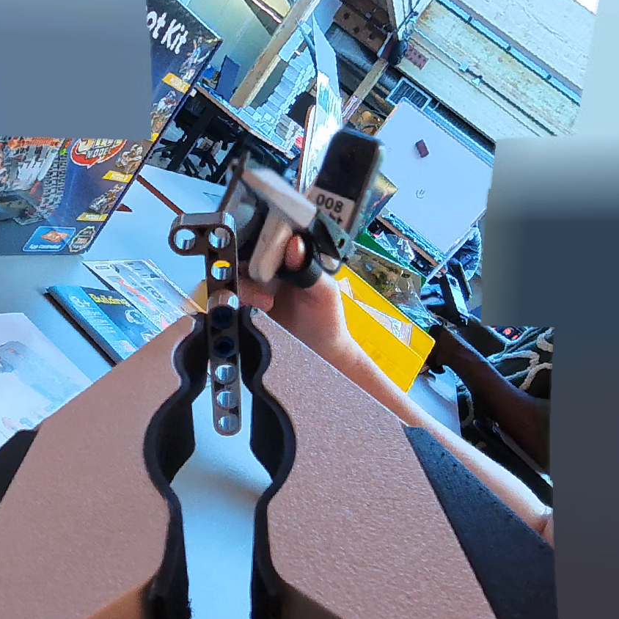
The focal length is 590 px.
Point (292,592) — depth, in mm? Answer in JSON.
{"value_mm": 67}
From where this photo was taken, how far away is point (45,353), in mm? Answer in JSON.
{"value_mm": 368}
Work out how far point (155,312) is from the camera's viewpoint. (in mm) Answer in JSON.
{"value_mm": 547}
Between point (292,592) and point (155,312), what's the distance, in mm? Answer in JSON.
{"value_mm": 502}
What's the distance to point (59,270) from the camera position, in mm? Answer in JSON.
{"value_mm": 484}
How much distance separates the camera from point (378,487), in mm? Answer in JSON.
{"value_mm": 84}
